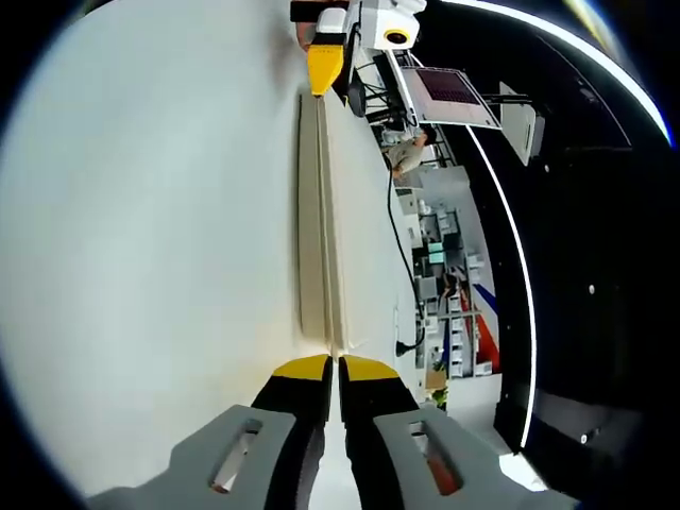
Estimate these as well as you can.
Q1. Please tell me the depth of the spot at (439, 121) as seen from the camera. In centimeters, please. Just the number.
A1. 43.7

Q2. which is nearer, the spot at (426, 102) or the spot at (505, 390)
A2. spot at (426, 102)

Q3. In terms of depth, which comes first from the camera: the spot at (389, 215) or the spot at (262, 281)?
A3. spot at (262, 281)

Q4. What is the Euclidean distance between the spot at (426, 102) and the spot at (404, 73) in centimeters? Just the number.
A4. 19.5

Q5. Can you measure the spot at (257, 223) to the spot at (439, 121) in centimeters? Just the number.
A5. 53.3

Q6. Which is at less depth: the spot at (404, 73) or the spot at (257, 223)?
A6. spot at (257, 223)

